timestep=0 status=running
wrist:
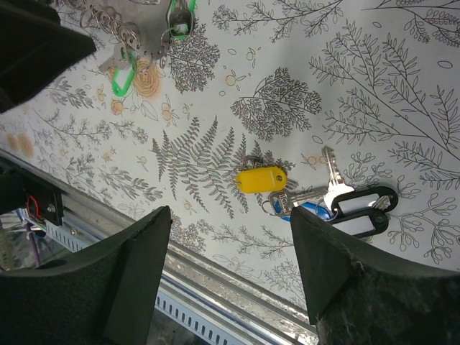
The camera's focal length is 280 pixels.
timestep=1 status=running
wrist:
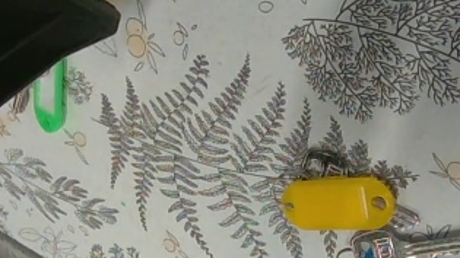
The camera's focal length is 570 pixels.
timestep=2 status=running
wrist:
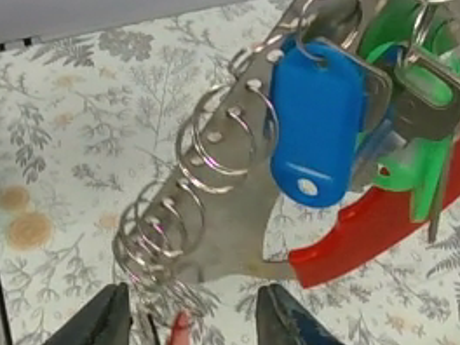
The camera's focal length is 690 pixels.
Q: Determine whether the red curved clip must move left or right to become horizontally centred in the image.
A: Left.
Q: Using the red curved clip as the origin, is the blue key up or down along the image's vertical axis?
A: Up.
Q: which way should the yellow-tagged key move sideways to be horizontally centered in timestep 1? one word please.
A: Left.
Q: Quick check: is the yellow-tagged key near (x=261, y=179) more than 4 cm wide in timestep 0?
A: No.
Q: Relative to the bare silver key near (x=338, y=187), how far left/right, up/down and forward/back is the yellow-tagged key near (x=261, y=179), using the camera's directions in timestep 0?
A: 5.8 cm left, 0.5 cm up, 2.5 cm forward.
